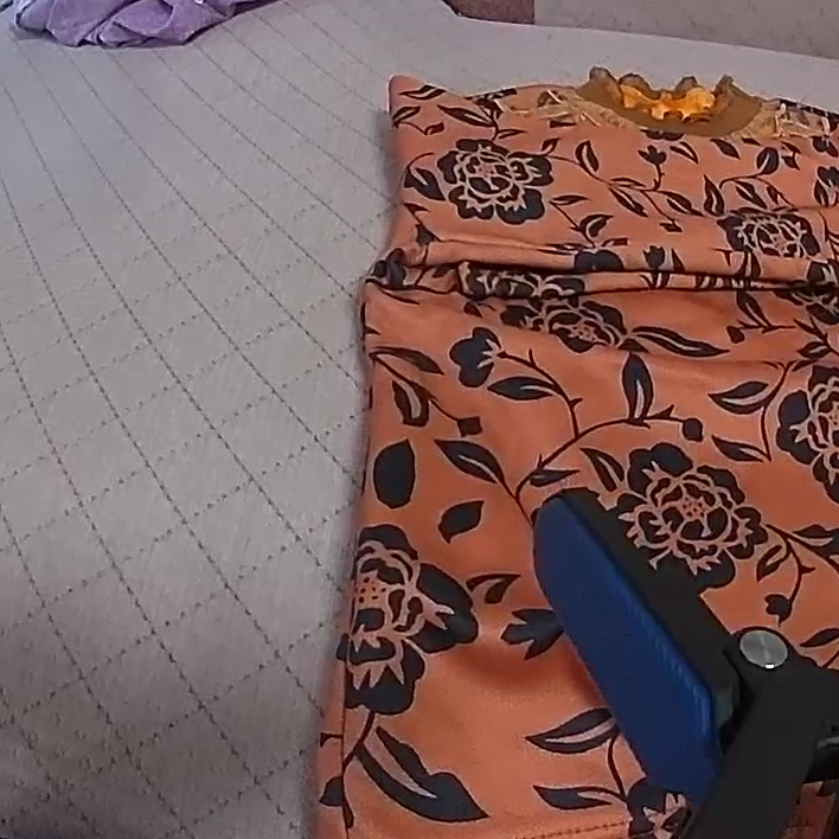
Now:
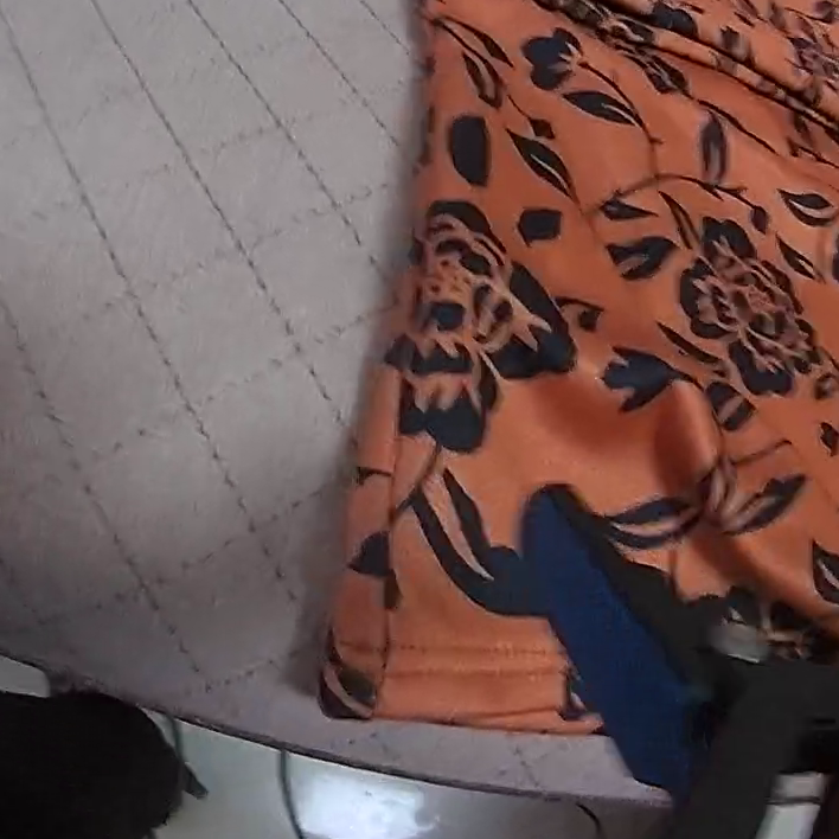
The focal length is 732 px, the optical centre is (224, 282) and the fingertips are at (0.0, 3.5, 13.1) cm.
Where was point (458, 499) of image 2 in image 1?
[393, 746]
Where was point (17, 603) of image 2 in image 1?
out of view
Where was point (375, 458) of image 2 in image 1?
[330, 725]
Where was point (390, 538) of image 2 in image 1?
[344, 780]
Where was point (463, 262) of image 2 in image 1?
[380, 576]
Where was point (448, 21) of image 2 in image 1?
[382, 353]
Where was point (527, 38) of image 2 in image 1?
[454, 344]
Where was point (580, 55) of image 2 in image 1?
[498, 347]
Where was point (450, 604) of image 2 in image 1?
[396, 819]
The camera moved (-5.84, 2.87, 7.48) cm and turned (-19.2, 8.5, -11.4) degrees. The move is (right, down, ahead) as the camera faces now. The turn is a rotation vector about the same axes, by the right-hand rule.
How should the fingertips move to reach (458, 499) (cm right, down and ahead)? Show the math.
Match in image 1: (393, 746)
Lens distortion: large, but it mostly cancels out here
Without the rotation = (393, 746) rotated by (19.2, -8.5, 11.4) degrees = (208, 460)
Shift in x = 208 - 458 = -250 px
Pixels from centre = 208 - 224 = -16 px
Depth = (focal length * move right - pixels from centre * move ahead) / shift = (732 * (-5.84) - (-16) * 7.48) / (-250) = (-4274.88 - (-119.68)) / (-250) = -4155.2 / (-250) = 16.6 cm
Right of the camera ≈ 5.7 cm
Down from the camera ≈ 5.3 cm
Offset = (right, down, depth) - fingertips = (5.7, 5.3, 16.6) - (0.0, 3.5, 13.1) = (5.7, 1.8, 3.5) cm
Between the fingers? no
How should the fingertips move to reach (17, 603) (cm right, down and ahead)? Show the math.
Match in image 1: out of view, so can't triangulate
Depth ≈ 16.5 cm
Right of the camera ≈ -5.2 cm
Down from the camera ≈ 8.0 cm
Offset = (right, down, depth) - fingertips = (-5.2, 8.0, 16.5) - (0.0, 3.5, 13.1) = (-5.2, 4.5, 3.4) cm
Between the fingers? no
